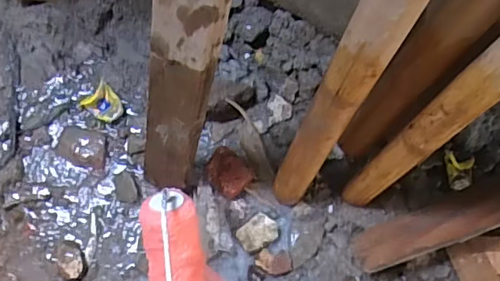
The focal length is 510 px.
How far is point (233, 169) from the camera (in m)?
1.08
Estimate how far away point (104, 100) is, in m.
1.14
